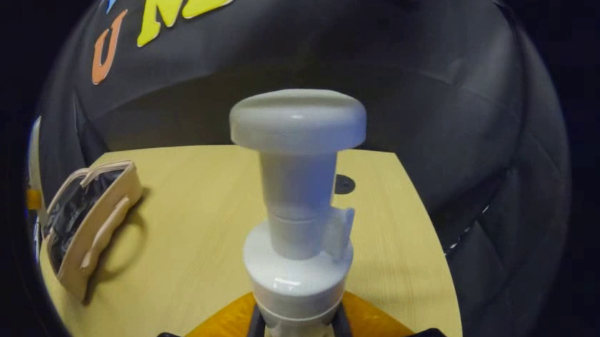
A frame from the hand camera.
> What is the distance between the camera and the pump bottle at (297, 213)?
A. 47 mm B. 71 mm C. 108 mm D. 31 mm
B. 71 mm
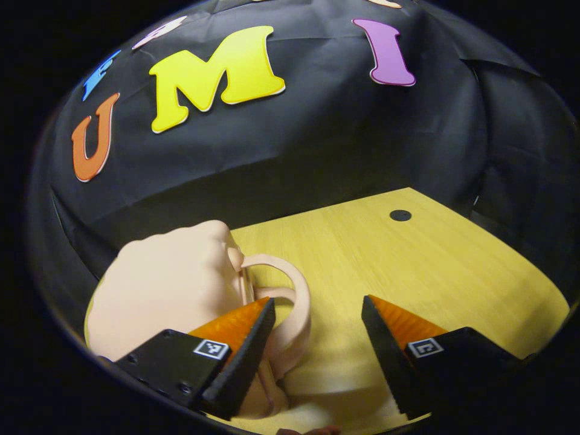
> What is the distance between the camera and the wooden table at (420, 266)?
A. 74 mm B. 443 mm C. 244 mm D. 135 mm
C. 244 mm
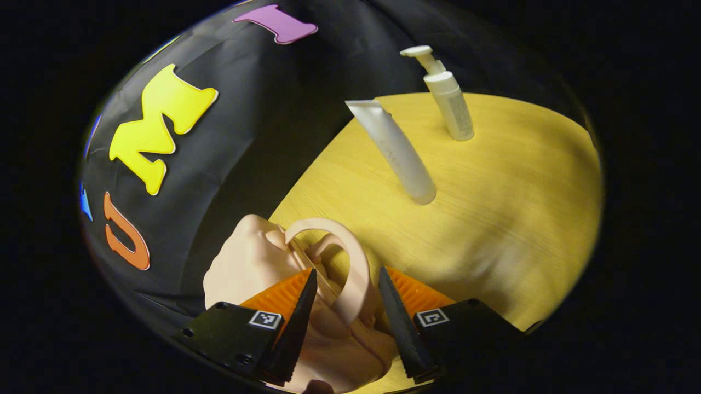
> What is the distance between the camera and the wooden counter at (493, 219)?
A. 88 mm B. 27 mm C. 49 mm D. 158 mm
D. 158 mm
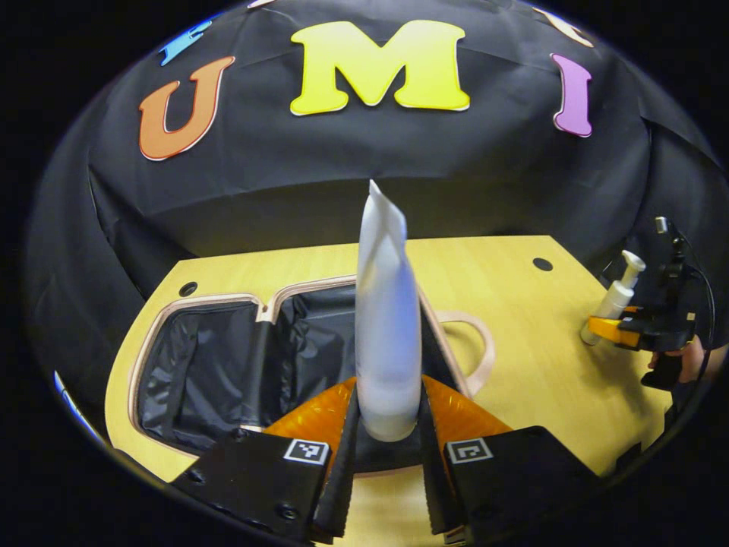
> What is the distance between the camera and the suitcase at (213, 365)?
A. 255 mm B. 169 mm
A. 255 mm
